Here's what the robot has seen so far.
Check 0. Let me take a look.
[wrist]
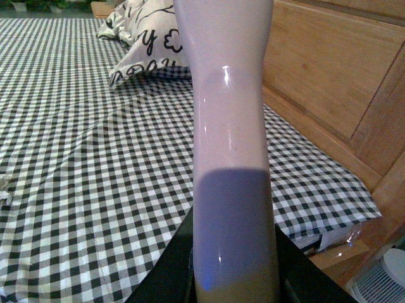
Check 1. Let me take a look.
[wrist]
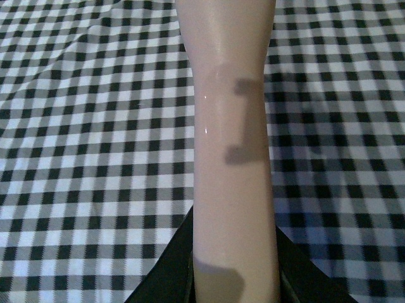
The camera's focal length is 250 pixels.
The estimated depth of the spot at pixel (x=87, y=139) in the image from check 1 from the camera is 19.9 cm.
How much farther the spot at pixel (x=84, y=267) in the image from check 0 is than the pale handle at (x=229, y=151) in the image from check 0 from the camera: 22.1 cm.
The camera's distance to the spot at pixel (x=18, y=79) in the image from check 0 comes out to 67.2 cm.
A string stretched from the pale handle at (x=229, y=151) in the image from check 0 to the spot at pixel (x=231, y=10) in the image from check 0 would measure 5.3 cm.
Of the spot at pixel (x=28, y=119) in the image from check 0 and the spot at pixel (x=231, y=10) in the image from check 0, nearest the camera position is the spot at pixel (x=231, y=10) in the image from check 0.
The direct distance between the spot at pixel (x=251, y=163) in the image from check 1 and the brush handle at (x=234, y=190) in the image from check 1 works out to 0.9 cm.
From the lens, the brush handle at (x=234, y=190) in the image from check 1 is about 7.0 cm away.
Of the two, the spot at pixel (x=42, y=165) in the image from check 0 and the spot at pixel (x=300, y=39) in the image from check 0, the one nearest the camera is the spot at pixel (x=42, y=165) in the image from check 0.
